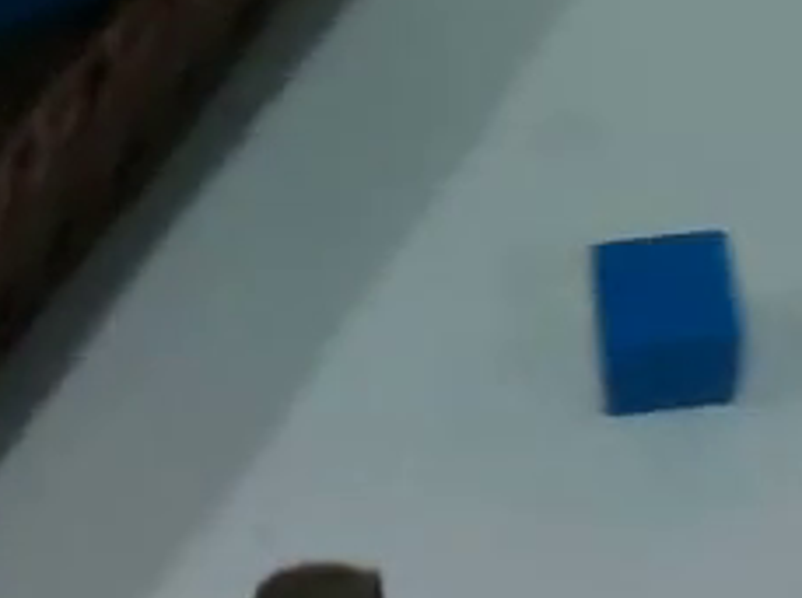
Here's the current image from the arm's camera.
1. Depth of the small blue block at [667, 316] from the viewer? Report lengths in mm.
Maybe 440 mm.
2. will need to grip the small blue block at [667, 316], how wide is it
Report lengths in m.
About 0.029 m, judging by the image.
